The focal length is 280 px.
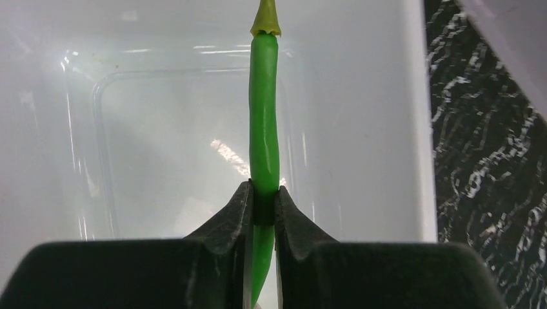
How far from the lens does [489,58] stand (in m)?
0.427

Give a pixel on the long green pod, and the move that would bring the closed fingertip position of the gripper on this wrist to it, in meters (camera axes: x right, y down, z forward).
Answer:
[263,129], offset (0.000, -0.031, -0.030)

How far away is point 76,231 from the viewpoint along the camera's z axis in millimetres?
267

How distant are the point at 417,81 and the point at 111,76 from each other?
0.893 ft

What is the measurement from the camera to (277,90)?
1.048 feet

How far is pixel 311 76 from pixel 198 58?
0.131 meters

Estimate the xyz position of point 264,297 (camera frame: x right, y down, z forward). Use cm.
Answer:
(-0.4, 16.6, 32.9)

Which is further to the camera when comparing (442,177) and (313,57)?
(442,177)

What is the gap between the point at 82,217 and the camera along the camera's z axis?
0.269m

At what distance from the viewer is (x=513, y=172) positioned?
454 millimetres

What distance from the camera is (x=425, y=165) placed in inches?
8.21

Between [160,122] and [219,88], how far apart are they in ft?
0.236

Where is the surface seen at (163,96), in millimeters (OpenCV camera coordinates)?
(-108, -62, 286)

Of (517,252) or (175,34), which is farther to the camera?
(517,252)

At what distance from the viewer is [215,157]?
0.303 metres

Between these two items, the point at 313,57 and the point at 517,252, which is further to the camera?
the point at 517,252

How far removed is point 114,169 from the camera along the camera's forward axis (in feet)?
0.903

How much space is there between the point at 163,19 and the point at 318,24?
169mm
